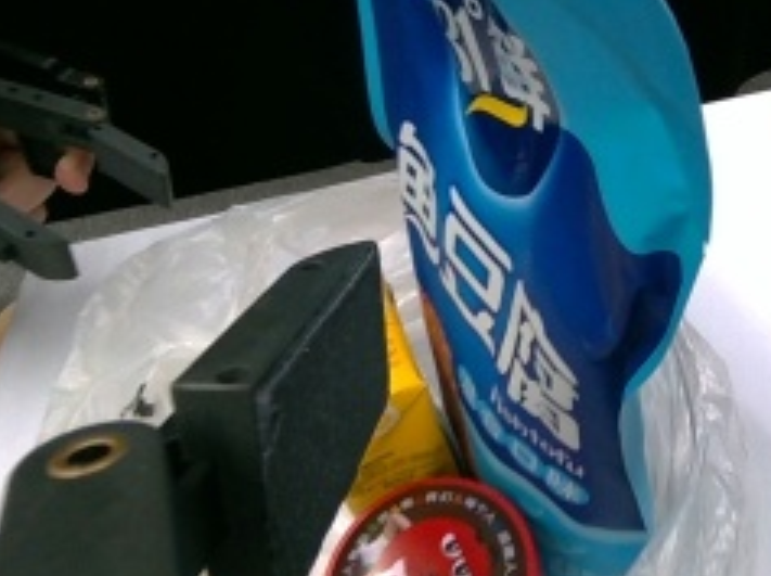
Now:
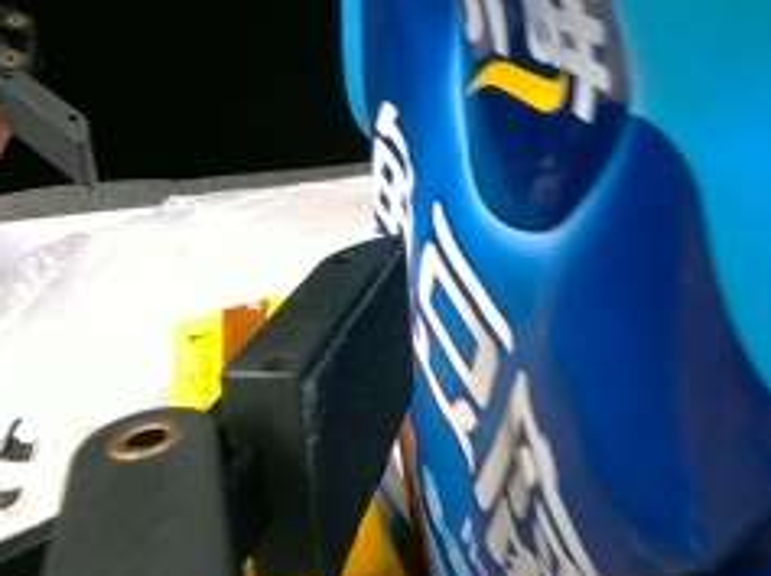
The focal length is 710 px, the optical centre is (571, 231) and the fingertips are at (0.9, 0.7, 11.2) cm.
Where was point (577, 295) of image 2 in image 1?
[545, 227]
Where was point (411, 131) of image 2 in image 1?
[428, 141]
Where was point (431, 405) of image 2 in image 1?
[461, 323]
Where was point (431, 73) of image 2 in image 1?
[438, 103]
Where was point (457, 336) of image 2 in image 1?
[475, 270]
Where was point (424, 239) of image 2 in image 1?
[446, 211]
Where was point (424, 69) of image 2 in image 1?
[433, 101]
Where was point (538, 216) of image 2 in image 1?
[519, 187]
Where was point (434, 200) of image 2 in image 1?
[450, 185]
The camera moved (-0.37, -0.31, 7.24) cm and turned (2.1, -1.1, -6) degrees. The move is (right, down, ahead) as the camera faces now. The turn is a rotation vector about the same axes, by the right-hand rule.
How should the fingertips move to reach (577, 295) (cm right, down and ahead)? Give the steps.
Same point in image 1: (545, 227)
Lens distortion: small
Without the rotation = (545, 227) rotated by (-2.1, 1.1, 6) degrees = (558, 251)
Shift in y = 251 − 295 = -44 px
Pixels from centre = 251 − 231 = 20 px
Depth = (focal length × move down − pixels from centre × move ahead) / shift = (710 × (-0.31) − 20 × 7.24) / (-44) = (-220.1 − 144.8) / (-44) = -364.9 / (-44) = 8.3 cm
Right of the camera = (x − centre x) × depth / focal length = (577 − 571) × 8.3 / 710 = 0.1 cm
Down from the camera = (y − centre y) × depth / focal length = (295 − 231) × 8.3 / 710 = 0.7 cm
Offset = (right, down, depth) − fingertips = (0.1, 0.7, 8.3) − (0.9, 0.7, 11.2) = (-0.8, 0.0, -2.9) cm
If I closed now, would that point be between the fingertips? maybe
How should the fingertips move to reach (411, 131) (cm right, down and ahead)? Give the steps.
Same point in image 1: (428, 141)
Lens distortion: small
Without the rotation = (428, 141) rotated by (-2.1, 1.1, 6) degrees = (451, 154)
Shift in x = 451 − 411 = 40 px
Pixels from centre = 451 − 571 = -120 px
Depth = (focal length × move right − pixels from centre × move ahead) / shift = (710 × (-0.37) − (-120) × 7.24) / 40 = (-262.7 − (-868.8)) / 40 = 606.1 / 40 = 15.2 cm
Right of the camera = (x − centre x) × depth / focal length = (411 − 571) × 15.2 / 710 = -3.4 cm
Down from the camera = (y − centre y) × depth / focal length = (131 − 231) × 15.2 / 710 = -2.1 cm
Offset = (right, down, depth) − fingertips = (-3.4, -2.1, 15.2) − (0.9, 0.7, 11.2) = (-4.3, -2.8, 4.0) cm
If I closed now, would that point be between the fingertips? no
